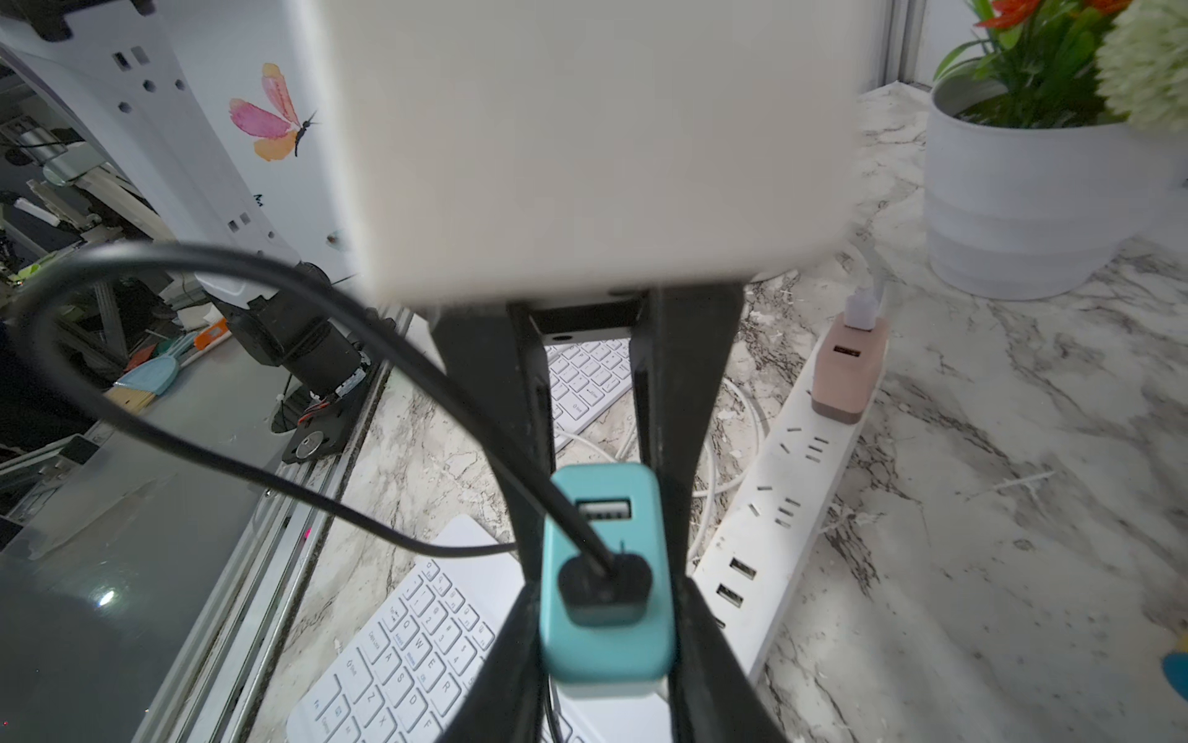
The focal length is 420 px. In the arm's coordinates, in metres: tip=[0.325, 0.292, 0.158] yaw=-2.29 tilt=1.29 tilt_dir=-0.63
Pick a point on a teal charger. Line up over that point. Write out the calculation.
Teal charger: pixel (612, 659)
Spot straight below the gripper: (599, 606)
Gap right in the image ≈ 0.008 m
Gap up in the image ≈ -0.015 m
Image right, in the arm's axes = (cos(yaw), sin(yaw)) = (cos(-2.29), sin(-2.29)) = (-0.659, -0.752)
Image up, in the arm's axes = (-sin(yaw), cos(yaw)) = (0.752, -0.659)
Move = gap right × image right + gap up × image up = 0.008 × (-0.659, -0.752) + (-0.015) × (0.752, -0.659) = (-0.017, 0.004) m
New position = tip + move = (0.325, 0.292) + (-0.017, 0.004) = (0.308, 0.296) m
Length of the move = √((-0.017)² + 0.004²) = 0.017 m
Lined up already (within 0.02 m)? 0.017 < 0.02, so yes
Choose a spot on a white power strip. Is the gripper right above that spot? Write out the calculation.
White power strip: pixel (757, 555)
Spot straight below the gripper: (599, 606)
Gap right in the image ≈ 0.045 m
Gap up in the image ≈ 0.059 m
Image right, in the arm's axes = (cos(yaw), sin(yaw)) = (cos(-2.29), sin(-2.29)) = (-0.659, -0.752)
Image up, in the arm's axes = (-sin(yaw), cos(yaw)) = (0.752, -0.659)
Move = gap right × image right + gap up × image up = 0.045 × (-0.659, -0.752) + 0.059 × (0.752, -0.659) = (0.015, -0.073) m
New position = tip + move = (0.325, 0.292) + (0.015, -0.073) = (0.340, 0.219) m
Length of the move = √(0.015² + (-0.073)²) = 0.075 m
Lined up (within 0.02 m)? 0.075 ≥ 0.02, so no
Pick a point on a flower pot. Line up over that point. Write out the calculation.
Flower pot: pixel (1037, 199)
Spot straight below the gripper: (599, 606)
Gap right in the image ≈ 0.233 m
Gap up in the image ≈ 0.196 m
Image right, in the arm's axes = (cos(yaw), sin(yaw)) = (cos(-2.29), sin(-2.29)) = (-0.659, -0.752)
Image up, in the arm's axes = (-sin(yaw), cos(yaw)) = (0.752, -0.659)
Move = gap right × image right + gap up × image up = 0.233 × (-0.659, -0.752) + 0.196 × (0.752, -0.659) = (-0.006, -0.304) m
New position = tip + move = (0.325, 0.292) + (-0.006, -0.304) = (0.319, -0.012) m
Length of the move = √((-0.006)² + (-0.304)²) = 0.304 m
Lined up already (within 0.02 m)? 0.304 ≥ 0.02, so no
